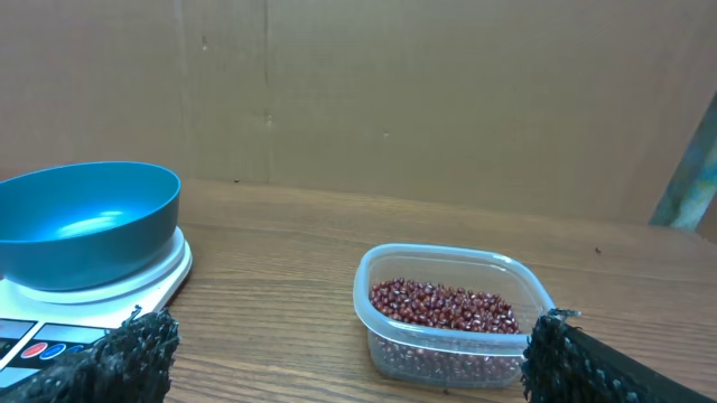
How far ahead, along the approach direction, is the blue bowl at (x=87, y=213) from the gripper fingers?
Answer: 281 mm
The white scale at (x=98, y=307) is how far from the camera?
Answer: 313 mm
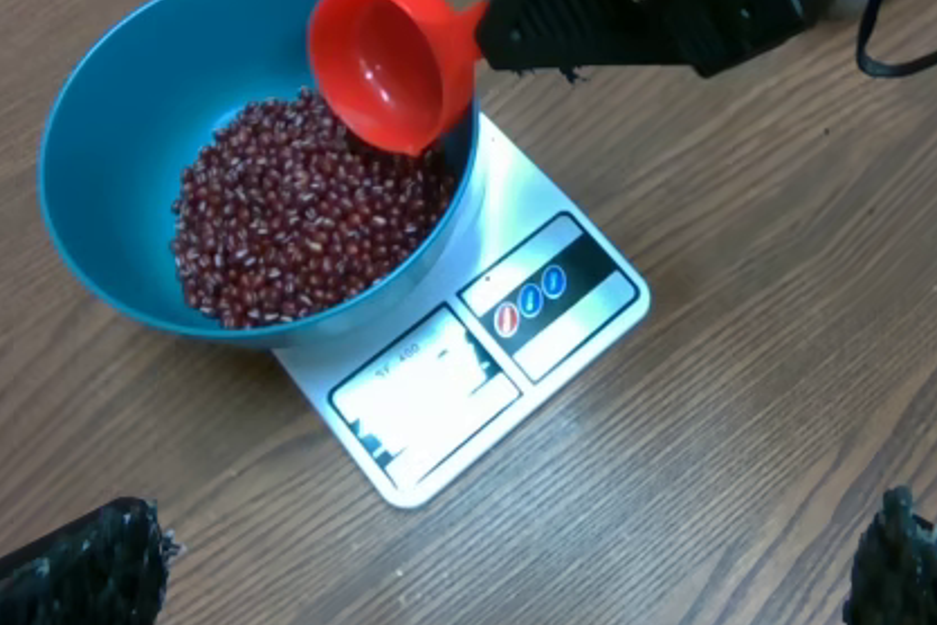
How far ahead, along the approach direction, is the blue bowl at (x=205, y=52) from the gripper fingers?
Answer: 267 mm
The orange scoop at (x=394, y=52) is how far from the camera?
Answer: 278 mm
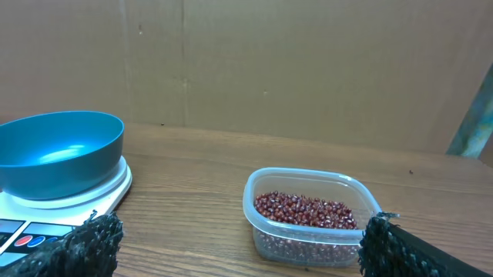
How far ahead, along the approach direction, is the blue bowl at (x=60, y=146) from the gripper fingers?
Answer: 281 mm
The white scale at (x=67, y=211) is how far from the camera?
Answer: 313 mm
